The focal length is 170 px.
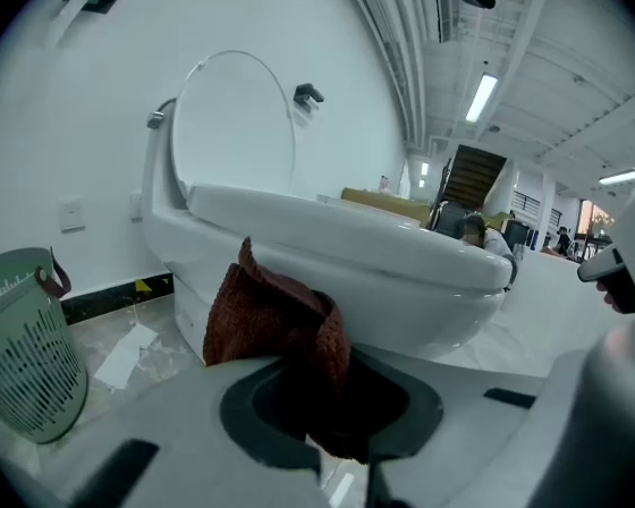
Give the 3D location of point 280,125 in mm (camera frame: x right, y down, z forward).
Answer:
(-113, -388, 444)

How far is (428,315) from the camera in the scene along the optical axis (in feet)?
0.333

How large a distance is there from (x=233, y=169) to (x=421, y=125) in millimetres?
4135

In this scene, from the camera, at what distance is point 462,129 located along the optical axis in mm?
2404

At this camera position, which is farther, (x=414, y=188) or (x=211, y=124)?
(x=414, y=188)

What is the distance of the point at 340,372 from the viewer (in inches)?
2.99

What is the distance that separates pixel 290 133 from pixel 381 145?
95.97 inches

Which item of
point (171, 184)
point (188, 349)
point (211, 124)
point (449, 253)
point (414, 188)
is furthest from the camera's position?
point (414, 188)

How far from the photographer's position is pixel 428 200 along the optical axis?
440.0 centimetres

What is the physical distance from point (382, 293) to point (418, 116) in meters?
3.988

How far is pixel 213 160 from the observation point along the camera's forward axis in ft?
0.993

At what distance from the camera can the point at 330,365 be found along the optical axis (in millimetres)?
75

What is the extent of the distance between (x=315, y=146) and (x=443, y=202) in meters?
4.382

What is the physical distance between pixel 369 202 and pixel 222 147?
143.0 centimetres

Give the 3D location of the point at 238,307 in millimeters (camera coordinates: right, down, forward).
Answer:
(-46, 31, 93)

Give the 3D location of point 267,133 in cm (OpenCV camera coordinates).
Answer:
(-14.0, -33.2, 40.8)

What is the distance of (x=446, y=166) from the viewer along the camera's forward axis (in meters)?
3.889

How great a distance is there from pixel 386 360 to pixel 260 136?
518 millimetres

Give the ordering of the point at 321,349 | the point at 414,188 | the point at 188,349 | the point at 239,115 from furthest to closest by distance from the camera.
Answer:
the point at 414,188 > the point at 188,349 > the point at 239,115 > the point at 321,349

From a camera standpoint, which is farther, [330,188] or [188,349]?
[330,188]

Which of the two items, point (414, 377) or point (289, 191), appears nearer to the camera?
point (414, 377)

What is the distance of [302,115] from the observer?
0.906 m

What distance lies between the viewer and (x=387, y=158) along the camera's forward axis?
8.878 feet
